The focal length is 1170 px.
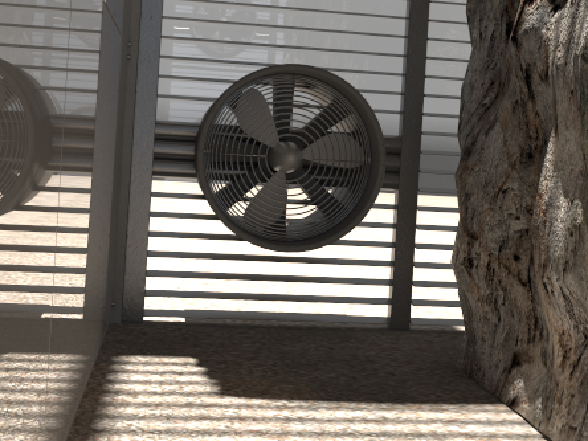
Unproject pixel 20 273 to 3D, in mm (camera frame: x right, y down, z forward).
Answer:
(-881, 168, 3946)

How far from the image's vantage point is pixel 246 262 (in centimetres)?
1152

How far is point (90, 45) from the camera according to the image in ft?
20.6

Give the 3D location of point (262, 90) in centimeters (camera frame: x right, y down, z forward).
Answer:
(-27, -113, 1029)

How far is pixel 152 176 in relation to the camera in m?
11.3

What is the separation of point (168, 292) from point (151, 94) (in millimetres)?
1872

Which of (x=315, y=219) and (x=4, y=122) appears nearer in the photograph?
(x=4, y=122)

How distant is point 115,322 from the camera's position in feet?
36.8

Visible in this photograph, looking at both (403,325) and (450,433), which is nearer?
(450,433)

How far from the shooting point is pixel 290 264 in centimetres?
1156

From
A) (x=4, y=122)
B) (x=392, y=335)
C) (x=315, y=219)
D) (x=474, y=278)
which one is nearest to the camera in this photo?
(x=4, y=122)

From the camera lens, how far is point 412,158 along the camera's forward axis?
37.7 ft

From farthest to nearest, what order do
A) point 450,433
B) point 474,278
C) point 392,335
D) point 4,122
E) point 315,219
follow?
point 392,335 → point 315,219 → point 474,278 → point 450,433 → point 4,122

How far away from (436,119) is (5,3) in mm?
8695

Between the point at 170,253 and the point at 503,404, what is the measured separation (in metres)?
4.13

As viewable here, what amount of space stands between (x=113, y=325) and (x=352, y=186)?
256 centimetres

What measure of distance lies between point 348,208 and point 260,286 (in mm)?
1362

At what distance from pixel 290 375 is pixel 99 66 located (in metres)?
3.06

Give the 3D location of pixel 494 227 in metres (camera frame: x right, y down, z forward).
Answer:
(1.46, 0.05, 8.45)

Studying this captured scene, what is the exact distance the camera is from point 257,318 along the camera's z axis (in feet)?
37.3

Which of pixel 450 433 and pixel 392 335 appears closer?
pixel 450 433

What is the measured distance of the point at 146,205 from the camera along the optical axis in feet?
36.9

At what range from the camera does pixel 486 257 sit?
28.1ft
